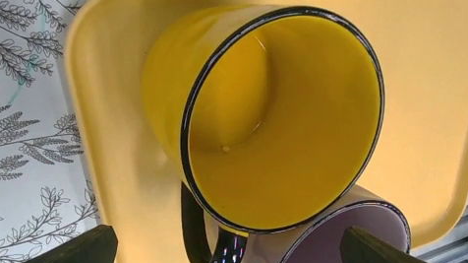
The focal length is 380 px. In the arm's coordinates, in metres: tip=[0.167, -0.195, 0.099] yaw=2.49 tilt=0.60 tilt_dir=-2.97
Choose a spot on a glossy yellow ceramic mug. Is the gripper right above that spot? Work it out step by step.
Glossy yellow ceramic mug: at (263, 97)
Spot straight below the gripper: (222, 230)
Error right in the picture ≈ 0.059 m
Error up in the picture ≈ 0.032 m
Picture right, in the arm's axes = (cos(yaw), sin(yaw)) = (cos(2.49), sin(2.49)) = (-0.795, 0.606)
Picture up, in the arm's axes = (-sin(yaw), cos(yaw)) = (-0.606, -0.795)
Move = error right × picture right + error up × picture up = 0.059 × (-0.795, 0.606) + 0.032 × (-0.606, -0.795) = (-0.066, 0.010) m
Target = tip + move = (0.167, -0.195) + (-0.066, 0.010) = (0.101, -0.185) m
Distance to move = √((-0.066)² + 0.010²) = 0.067 m
Lined up (within 0.02 m)? 0.067 ≥ 0.02, so no
